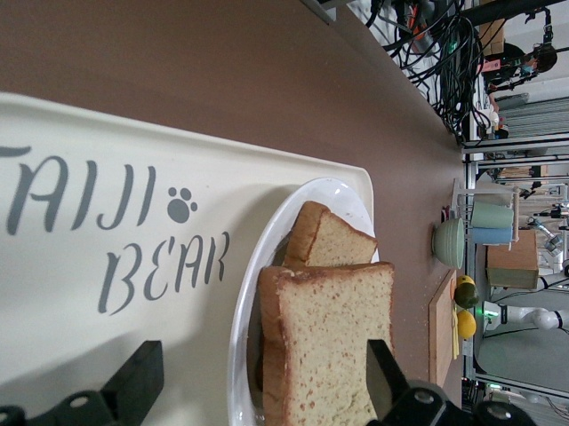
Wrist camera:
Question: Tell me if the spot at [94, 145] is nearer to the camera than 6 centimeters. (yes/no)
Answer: No.

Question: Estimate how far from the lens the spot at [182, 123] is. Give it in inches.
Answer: About 7.3 inches.

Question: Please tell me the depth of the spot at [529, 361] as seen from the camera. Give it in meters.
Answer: About 2.164 meters.

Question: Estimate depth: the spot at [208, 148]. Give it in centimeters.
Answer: About 19.8 centimeters.

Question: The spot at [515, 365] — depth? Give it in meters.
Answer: About 2.145 meters.

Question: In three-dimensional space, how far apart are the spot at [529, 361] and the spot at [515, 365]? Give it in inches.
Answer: About 4.1 inches.

